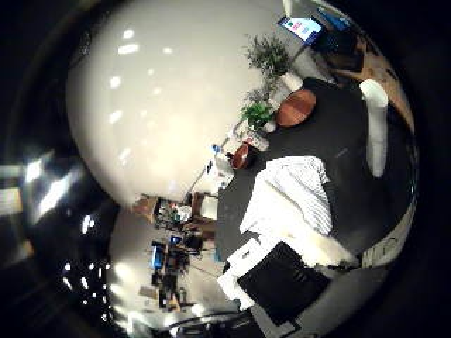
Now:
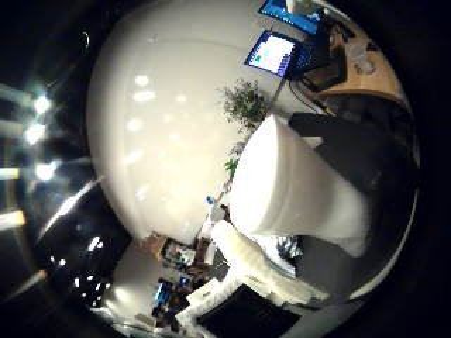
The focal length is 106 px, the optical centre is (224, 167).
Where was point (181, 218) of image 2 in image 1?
[174, 174]
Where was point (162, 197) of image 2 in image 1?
[154, 153]
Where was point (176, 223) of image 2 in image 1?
[169, 180]
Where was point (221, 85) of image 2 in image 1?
[244, 33]
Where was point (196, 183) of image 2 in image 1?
[197, 133]
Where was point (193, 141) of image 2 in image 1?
[201, 84]
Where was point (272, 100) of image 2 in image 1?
[291, 60]
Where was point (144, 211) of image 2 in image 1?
[132, 173]
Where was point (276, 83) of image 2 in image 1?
[298, 48]
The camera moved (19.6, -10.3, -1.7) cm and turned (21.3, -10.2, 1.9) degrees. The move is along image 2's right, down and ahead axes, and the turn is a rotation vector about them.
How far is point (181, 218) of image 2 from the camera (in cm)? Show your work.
Match in image 1: (174, 174)
Lens distortion: too large to triangulate
Depth by eye ~ 141.1 cm
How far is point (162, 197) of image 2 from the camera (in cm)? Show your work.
Match in image 1: (154, 153)
Lens distortion: too large to triangulate
Depth by eye ~ 126.7 cm
